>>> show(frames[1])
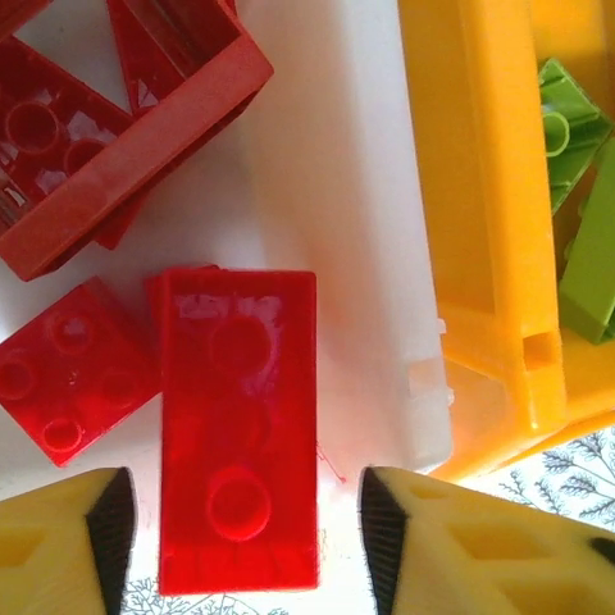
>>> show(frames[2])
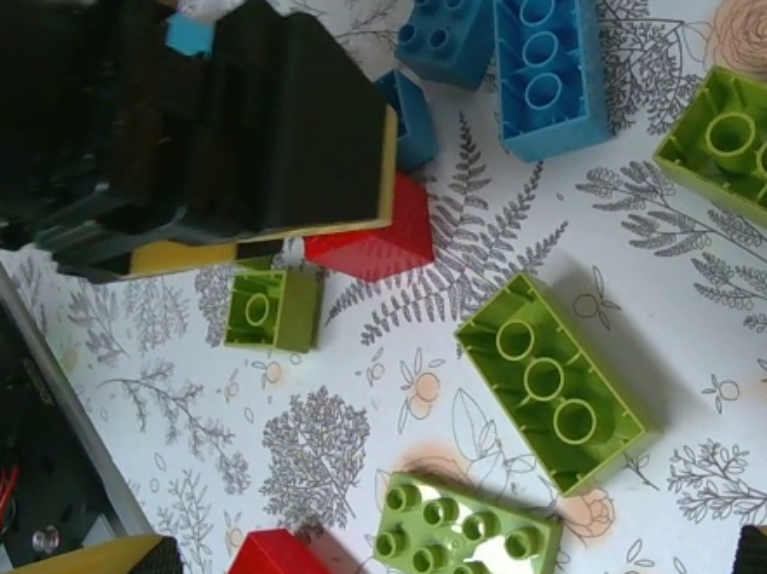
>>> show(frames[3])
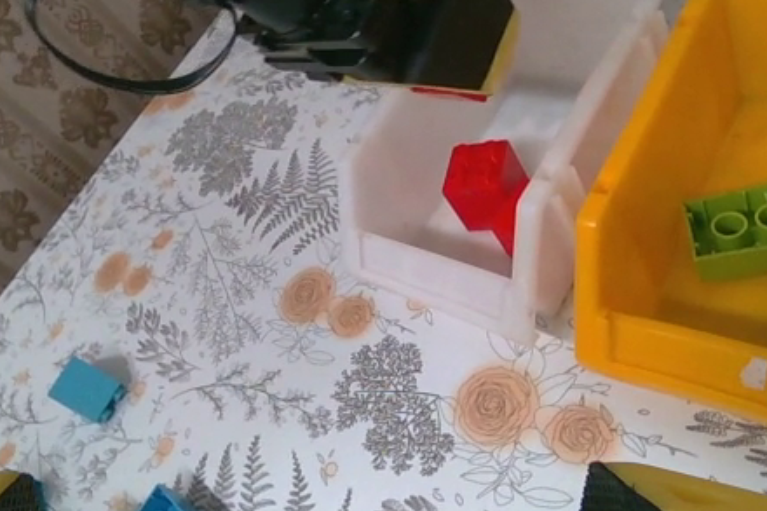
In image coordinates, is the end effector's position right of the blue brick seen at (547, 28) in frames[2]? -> No
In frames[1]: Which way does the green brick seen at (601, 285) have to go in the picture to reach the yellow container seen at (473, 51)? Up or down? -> Up
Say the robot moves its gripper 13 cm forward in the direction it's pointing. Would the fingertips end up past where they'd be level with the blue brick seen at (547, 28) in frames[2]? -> No
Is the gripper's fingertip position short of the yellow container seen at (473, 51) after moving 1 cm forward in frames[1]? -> Yes
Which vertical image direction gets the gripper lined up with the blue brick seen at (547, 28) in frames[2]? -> Up
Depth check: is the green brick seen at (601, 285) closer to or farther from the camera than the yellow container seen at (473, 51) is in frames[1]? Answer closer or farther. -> Farther
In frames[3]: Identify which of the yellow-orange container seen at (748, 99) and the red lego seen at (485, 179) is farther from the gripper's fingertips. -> The yellow-orange container
